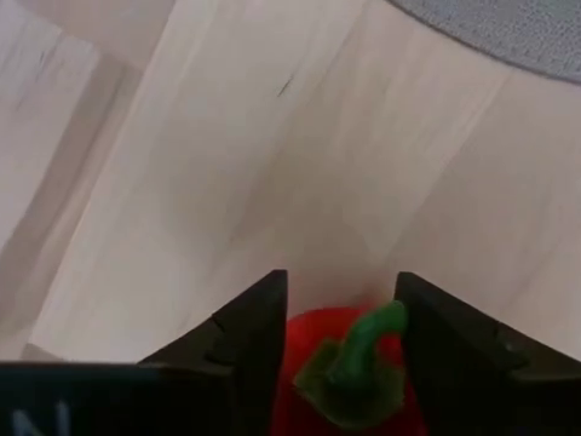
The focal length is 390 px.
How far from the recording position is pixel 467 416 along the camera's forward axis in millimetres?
68

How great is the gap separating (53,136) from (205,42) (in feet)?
0.20

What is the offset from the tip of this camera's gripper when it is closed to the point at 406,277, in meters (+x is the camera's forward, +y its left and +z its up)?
(-0.010, -0.015, 0.005)

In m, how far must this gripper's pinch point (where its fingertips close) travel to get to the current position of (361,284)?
0.04

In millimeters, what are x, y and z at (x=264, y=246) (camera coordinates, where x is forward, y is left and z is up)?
(143, 9, -10)

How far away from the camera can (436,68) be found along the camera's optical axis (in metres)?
0.12

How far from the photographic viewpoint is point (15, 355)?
6.33 inches

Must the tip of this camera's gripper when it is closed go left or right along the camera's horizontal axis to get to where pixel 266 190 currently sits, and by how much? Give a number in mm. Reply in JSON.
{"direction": "left", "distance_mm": 23}

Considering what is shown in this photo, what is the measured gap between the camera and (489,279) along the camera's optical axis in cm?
14.1

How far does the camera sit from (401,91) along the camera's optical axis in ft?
0.41

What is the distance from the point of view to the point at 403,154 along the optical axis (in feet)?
0.43

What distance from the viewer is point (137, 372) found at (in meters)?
0.04

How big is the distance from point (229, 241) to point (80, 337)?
7.3 centimetres

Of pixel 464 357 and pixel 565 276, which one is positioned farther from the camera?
pixel 565 276

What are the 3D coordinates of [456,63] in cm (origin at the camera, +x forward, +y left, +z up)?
(12.0, -5.2, 4.8)

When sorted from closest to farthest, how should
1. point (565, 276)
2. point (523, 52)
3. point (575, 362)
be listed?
1. point (575, 362)
2. point (523, 52)
3. point (565, 276)

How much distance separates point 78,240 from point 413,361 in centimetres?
12.3

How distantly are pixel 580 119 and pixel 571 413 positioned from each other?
11.2cm

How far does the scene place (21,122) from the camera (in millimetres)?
136

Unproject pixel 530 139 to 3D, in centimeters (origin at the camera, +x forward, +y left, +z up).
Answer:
(12.5, -7.9, 2.6)

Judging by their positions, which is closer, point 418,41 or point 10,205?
point 418,41

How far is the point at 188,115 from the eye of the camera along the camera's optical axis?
0.435ft

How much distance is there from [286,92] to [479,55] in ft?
0.20

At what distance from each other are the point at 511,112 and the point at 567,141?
2.2 cm

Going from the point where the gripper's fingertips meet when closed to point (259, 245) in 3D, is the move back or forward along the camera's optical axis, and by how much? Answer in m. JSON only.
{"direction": "forward", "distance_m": 0.034}

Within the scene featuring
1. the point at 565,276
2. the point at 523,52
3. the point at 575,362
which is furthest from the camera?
the point at 565,276

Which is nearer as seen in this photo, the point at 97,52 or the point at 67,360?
the point at 97,52
